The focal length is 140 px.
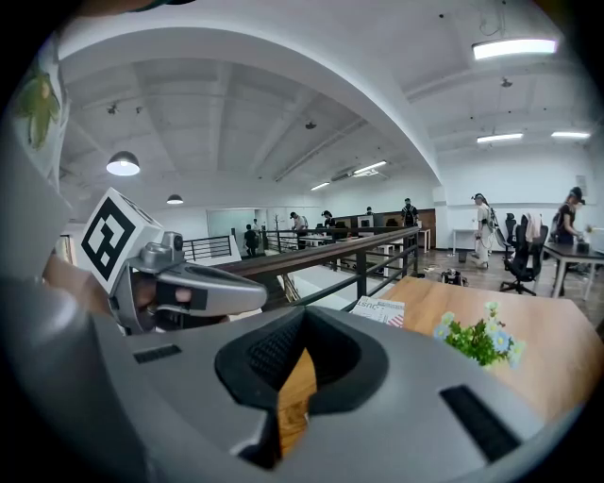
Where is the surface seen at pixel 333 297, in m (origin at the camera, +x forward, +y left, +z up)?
(2.705, -0.564, -1.220)

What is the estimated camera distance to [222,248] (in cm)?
482.1

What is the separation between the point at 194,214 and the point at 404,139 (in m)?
6.104

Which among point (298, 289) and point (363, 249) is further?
point (298, 289)

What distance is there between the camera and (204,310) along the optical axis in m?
0.097

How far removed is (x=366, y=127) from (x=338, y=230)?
2.599 meters

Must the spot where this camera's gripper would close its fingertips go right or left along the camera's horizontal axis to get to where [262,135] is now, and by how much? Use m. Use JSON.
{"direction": "left", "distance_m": 1.088}

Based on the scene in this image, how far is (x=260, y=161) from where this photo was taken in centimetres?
435.0

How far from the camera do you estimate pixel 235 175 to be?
16.595 ft

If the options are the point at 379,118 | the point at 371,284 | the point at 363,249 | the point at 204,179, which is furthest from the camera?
the point at 204,179

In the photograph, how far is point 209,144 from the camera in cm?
298.8

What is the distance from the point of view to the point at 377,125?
45.52 inches

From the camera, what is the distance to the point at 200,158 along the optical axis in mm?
3536

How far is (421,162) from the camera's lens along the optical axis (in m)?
1.909

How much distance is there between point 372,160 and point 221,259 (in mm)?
6382

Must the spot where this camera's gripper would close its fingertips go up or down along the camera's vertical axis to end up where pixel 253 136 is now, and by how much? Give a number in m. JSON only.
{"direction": "up", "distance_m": 2.643}

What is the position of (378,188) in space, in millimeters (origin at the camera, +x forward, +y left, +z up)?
(4834, -2759, 1863)

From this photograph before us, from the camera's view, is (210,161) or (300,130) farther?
(210,161)

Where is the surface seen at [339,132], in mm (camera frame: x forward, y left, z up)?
(2898, -805, 2528)

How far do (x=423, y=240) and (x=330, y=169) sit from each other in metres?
4.093

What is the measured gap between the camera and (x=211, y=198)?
4.675 m

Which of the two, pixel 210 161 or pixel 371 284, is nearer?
pixel 371 284

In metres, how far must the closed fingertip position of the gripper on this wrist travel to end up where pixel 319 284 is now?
3.154

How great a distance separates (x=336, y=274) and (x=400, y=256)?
5.480 feet

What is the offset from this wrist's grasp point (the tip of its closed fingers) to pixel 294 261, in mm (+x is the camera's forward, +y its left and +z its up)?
(451, 36, -44)

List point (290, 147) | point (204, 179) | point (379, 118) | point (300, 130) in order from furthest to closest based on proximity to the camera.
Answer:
point (204, 179) → point (290, 147) → point (300, 130) → point (379, 118)

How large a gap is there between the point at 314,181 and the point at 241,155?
10.580 feet
